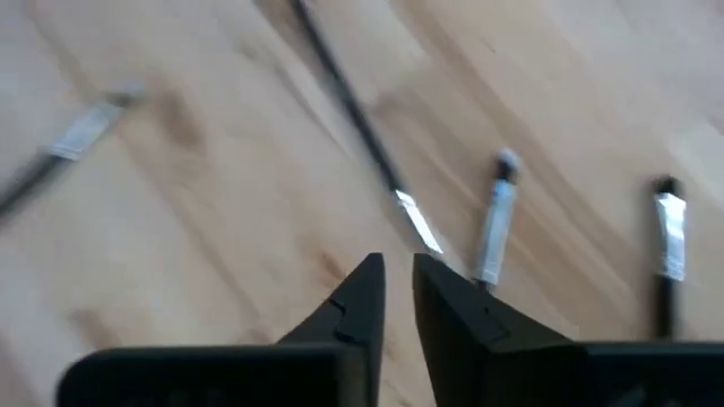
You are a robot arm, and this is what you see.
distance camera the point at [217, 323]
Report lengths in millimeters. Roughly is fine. 175 millimeters.
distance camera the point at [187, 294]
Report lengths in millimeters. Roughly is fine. 178 millimeters.
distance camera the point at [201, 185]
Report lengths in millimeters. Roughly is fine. 176 millimeters.
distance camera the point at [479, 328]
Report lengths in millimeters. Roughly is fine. 63 millimeters.
